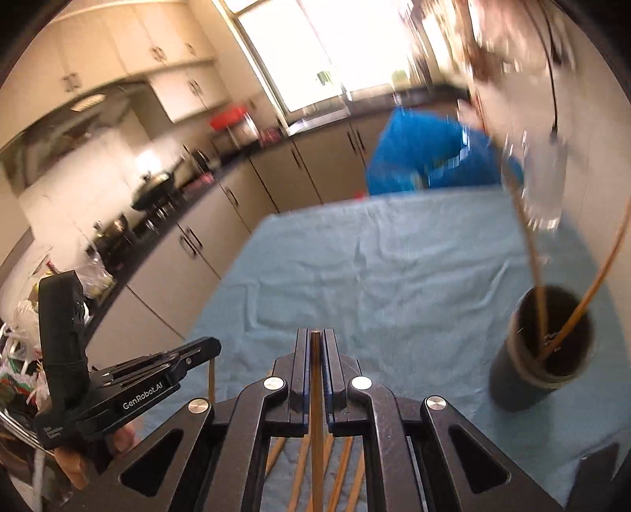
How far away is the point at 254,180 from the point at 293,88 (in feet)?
2.748

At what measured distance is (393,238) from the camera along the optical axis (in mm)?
362

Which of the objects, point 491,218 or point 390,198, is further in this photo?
point 390,198

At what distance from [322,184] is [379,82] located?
2.955 ft

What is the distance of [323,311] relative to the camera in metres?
0.316

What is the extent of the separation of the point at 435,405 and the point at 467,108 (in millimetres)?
1144

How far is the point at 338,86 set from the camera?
124.0 cm

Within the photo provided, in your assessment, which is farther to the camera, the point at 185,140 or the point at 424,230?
the point at 185,140

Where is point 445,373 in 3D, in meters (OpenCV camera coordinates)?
(0.132, 0.099, 0.197)

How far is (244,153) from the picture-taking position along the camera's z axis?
140.0cm

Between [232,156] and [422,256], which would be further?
[232,156]

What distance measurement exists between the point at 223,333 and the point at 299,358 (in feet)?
0.952

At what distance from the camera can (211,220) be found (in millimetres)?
1126

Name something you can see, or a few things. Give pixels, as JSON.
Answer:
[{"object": "dark cylindrical holder", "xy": [548, 347]}]

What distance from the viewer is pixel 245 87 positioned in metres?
1.409

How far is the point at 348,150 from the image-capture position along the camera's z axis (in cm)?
121.8

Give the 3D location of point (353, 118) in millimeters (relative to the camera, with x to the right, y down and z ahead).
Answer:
(227, -813, 1074)

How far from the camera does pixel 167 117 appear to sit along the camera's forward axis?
104.8cm
